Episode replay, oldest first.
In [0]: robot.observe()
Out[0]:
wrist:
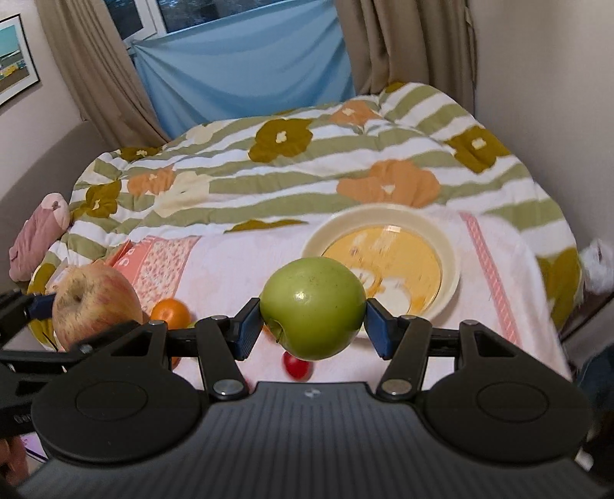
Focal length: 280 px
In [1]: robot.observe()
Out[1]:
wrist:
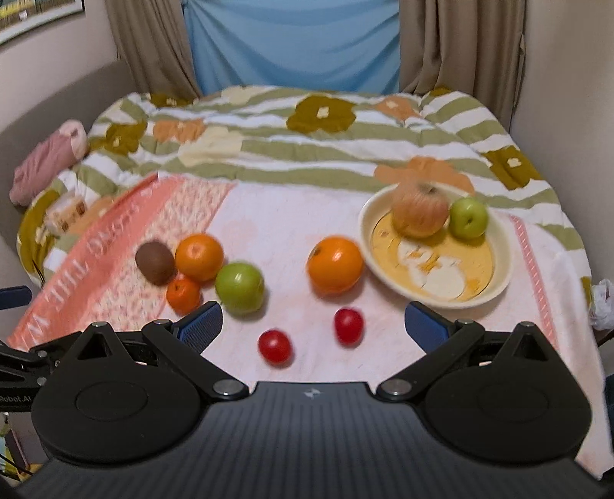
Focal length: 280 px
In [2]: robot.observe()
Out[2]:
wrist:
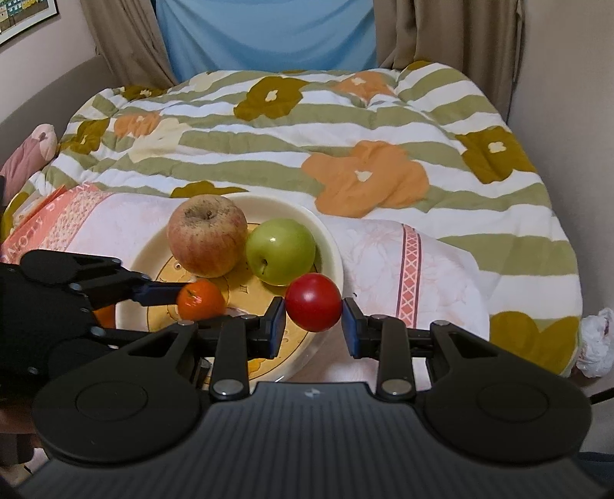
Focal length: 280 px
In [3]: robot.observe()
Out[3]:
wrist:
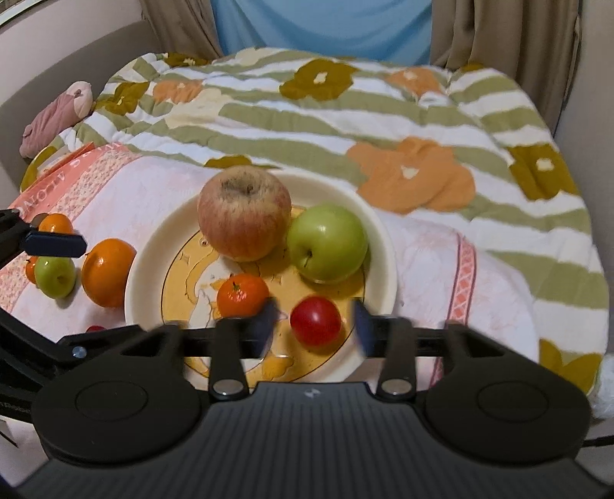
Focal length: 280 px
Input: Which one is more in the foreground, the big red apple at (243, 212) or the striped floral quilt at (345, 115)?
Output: the big red apple
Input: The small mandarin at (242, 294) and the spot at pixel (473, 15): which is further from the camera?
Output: the spot at pixel (473, 15)
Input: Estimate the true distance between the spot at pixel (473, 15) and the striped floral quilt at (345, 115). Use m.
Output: ~0.657 meters
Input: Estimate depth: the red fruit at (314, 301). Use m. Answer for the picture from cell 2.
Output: ~0.131 meters
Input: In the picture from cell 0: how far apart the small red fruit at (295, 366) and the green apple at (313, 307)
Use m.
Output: ~0.191 meters
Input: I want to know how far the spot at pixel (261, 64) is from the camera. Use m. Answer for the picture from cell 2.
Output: ~1.277 meters
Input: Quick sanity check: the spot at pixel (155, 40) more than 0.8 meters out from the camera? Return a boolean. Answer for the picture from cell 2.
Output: true
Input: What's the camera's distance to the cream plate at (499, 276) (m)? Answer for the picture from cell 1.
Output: ~0.275 meters
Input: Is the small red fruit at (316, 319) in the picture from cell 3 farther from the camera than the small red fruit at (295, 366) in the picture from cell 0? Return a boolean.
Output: false
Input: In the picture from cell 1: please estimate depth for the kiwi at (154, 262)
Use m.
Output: ~0.310 meters
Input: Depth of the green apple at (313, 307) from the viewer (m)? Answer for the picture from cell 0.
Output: ~0.117 meters
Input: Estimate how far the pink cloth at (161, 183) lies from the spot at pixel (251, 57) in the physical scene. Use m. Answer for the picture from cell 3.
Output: ~1.021 meters
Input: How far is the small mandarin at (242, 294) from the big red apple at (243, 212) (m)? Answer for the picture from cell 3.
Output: ~0.052 meters
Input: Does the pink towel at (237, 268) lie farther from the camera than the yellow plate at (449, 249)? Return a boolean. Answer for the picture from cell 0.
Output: true
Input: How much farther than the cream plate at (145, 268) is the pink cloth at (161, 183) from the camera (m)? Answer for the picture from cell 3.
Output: ~0.112 meters
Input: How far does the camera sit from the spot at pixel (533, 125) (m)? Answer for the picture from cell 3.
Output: ~0.592 meters
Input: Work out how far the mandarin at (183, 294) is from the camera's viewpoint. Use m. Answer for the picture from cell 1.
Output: ~0.280 meters
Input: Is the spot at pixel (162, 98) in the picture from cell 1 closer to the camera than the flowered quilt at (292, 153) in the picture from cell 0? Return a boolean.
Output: false
